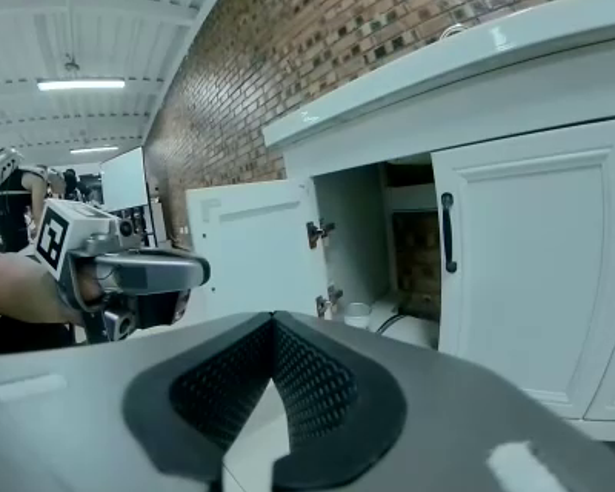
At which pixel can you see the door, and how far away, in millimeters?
(255, 246), 430 millimeters

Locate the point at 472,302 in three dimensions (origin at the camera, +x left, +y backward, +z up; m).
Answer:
(-0.258, -0.337, -0.095)

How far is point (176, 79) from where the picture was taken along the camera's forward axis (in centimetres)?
200.1

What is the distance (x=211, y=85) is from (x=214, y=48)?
319mm

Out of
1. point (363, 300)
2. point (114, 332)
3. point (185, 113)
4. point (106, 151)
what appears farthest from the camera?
point (106, 151)

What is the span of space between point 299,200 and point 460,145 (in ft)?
1.066

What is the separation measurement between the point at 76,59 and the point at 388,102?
363.6 cm

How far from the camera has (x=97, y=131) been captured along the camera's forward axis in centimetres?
271.0

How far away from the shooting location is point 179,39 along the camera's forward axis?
1738 mm

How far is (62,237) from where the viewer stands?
14.7 cm

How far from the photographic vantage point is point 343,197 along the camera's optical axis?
0.635m

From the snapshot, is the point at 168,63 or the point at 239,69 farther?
the point at 168,63

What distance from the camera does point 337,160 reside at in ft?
1.455

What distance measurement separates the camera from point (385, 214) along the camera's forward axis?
0.842 metres

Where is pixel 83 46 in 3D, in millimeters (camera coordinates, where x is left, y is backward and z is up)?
(2511, -1270, 2164)

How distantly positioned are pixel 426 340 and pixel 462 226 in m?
0.372

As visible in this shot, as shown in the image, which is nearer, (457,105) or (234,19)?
(457,105)

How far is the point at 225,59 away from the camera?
4.302 feet
